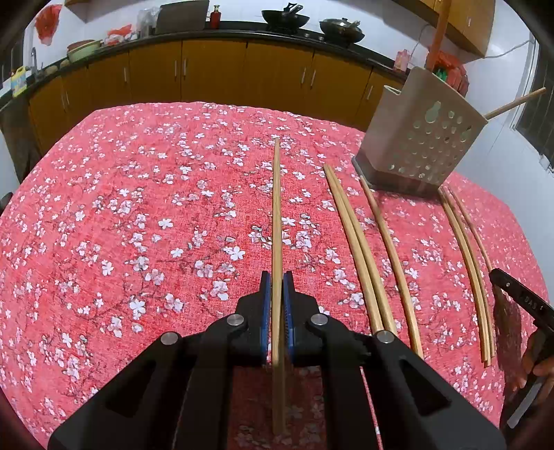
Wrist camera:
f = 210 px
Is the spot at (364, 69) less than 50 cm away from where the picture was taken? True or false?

false

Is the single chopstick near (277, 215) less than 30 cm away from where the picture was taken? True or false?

true

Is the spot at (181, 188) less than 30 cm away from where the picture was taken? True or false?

true

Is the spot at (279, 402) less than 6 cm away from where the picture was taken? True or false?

false

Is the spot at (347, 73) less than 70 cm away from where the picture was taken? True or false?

false

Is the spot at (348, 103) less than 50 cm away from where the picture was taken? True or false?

false

